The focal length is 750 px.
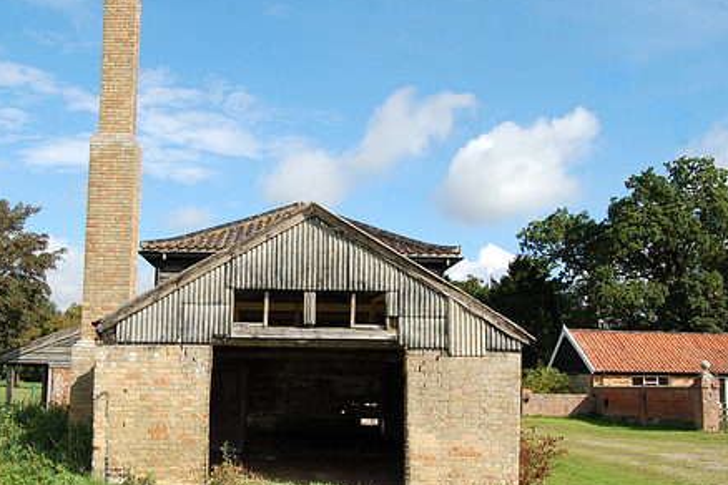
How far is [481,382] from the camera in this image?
1289 cm

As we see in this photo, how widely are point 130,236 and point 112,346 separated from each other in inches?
107

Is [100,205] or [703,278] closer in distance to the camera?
[100,205]

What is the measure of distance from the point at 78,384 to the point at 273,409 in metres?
7.82

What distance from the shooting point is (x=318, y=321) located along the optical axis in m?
17.8

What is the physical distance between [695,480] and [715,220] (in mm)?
36276

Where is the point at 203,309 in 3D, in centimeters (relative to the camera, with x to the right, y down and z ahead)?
(-281, 118, 1289)

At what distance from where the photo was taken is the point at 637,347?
3953cm

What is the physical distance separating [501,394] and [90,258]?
8210mm

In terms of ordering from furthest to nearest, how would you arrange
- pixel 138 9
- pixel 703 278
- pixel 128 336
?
1. pixel 703 278
2. pixel 138 9
3. pixel 128 336

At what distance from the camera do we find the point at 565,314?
49.7 m

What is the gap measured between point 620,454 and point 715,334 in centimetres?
2225

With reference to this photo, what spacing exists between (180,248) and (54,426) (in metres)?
4.61

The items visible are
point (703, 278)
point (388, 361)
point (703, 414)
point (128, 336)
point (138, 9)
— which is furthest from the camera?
point (703, 278)

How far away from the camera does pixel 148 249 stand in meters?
16.5

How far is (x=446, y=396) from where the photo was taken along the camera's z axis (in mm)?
12835

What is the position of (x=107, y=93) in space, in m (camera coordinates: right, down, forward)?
(-5.33, -3.09, 15.23)

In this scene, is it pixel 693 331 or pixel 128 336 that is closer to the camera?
pixel 128 336

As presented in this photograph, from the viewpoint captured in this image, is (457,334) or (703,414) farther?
(703,414)

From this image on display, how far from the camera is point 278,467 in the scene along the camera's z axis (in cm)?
1741

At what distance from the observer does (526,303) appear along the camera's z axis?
169 ft

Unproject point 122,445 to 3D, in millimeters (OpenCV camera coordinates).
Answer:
(-4163, 3509, 12507)

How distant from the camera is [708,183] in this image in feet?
161
